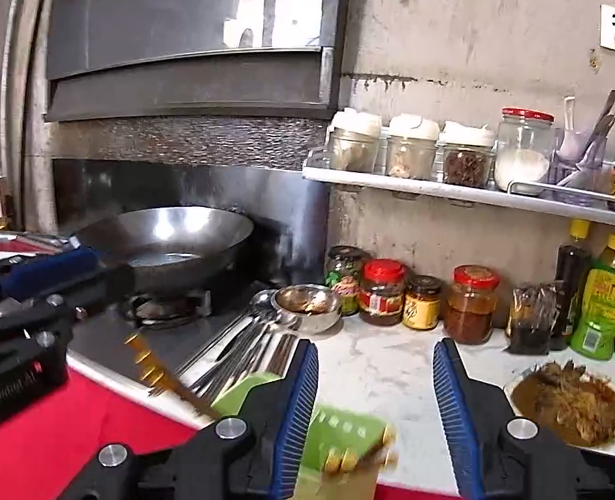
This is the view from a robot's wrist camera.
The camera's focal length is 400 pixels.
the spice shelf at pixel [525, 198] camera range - 21 inches
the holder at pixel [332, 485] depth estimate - 10 inches
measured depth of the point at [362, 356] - 26 inches
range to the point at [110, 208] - 40 inches
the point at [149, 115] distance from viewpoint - 33 inches
